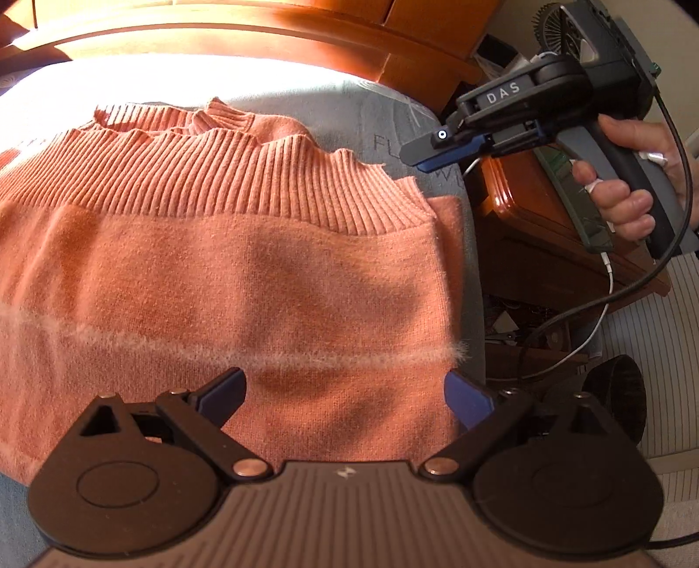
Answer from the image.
**Question:** At what distance from the camera does the spot at column 467, row 31 appear?
**Answer:** The distance from the camera to the spot at column 467, row 31 is 0.26 m.

**Question:** At what distance from the camera does the spot at column 176, row 425 appear?
**Answer:** The distance from the camera to the spot at column 176, row 425 is 0.07 m.

**Question:** At what distance from the camera does the spot at column 410, row 253 appear?
**Answer:** The distance from the camera to the spot at column 410, row 253 is 0.22 m.

**Question:** At what distance from the camera does the spot at column 163, row 254 appear?
**Answer:** The distance from the camera to the spot at column 163, row 254 is 0.17 m.

**Question:** At what distance from the camera does the spot at column 239, row 171 appear?
**Answer:** The distance from the camera to the spot at column 239, row 171 is 0.21 m.

**Question:** At what distance from the camera does the spot at column 347, row 375 appear?
**Answer:** The distance from the camera to the spot at column 347, row 375 is 0.17 m.

**Question:** how far is it the spot at column 176, row 425 to the spot at column 467, row 31
**Answer:** The vector from the spot at column 176, row 425 to the spot at column 467, row 31 has a length of 0.42 m.

